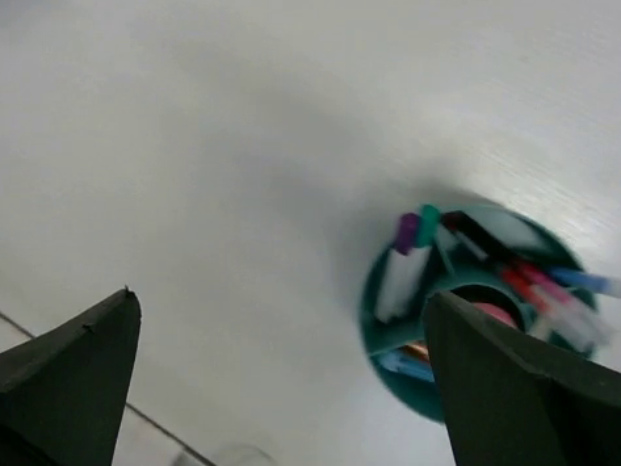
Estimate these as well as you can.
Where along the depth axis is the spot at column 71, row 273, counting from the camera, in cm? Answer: 51.2 cm
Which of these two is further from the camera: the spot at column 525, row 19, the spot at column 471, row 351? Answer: the spot at column 525, row 19
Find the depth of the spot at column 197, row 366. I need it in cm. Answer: 49.1 cm
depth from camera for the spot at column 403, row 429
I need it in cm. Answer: 45.3 cm
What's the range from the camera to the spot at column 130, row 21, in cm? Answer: 46.5 cm
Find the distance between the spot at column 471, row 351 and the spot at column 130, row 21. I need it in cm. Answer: 46.1 cm
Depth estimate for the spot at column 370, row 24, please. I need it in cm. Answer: 41.8 cm
